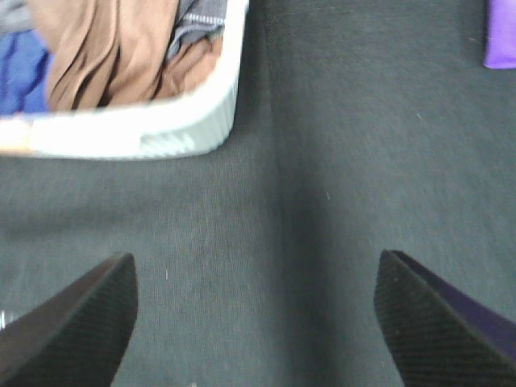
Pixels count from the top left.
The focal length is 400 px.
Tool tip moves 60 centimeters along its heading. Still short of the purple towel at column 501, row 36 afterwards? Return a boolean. false
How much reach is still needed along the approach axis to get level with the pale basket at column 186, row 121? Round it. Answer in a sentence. The approach depth from the fingertips to the pale basket at column 186, row 121 is about 15 centimeters.
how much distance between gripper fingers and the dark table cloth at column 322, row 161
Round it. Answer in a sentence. The dark table cloth at column 322, row 161 sits 31 centimeters from the gripper's fingertips.
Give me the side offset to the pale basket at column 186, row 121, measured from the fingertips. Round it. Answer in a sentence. The lateral offset of the pale basket at column 186, row 121 from the gripper fingertips is 4 centimeters left.
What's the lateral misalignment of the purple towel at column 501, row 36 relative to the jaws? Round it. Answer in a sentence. For the fingers to line up with the purple towel at column 501, row 36, the hand should shift 26 centimeters right.
